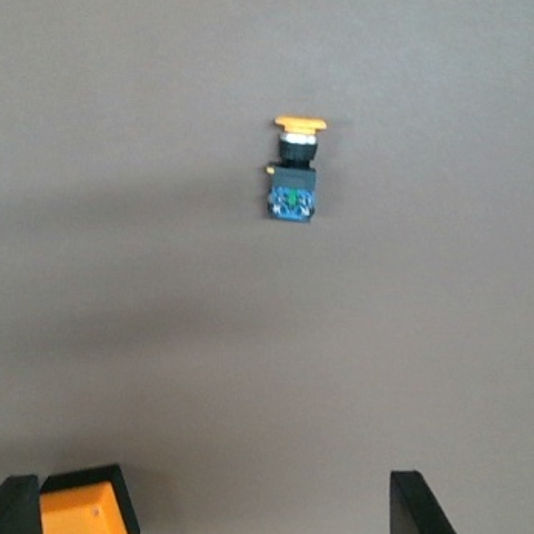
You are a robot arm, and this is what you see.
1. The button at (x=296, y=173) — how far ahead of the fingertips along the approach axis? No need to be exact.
0.30 m
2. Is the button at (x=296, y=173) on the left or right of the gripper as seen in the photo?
right
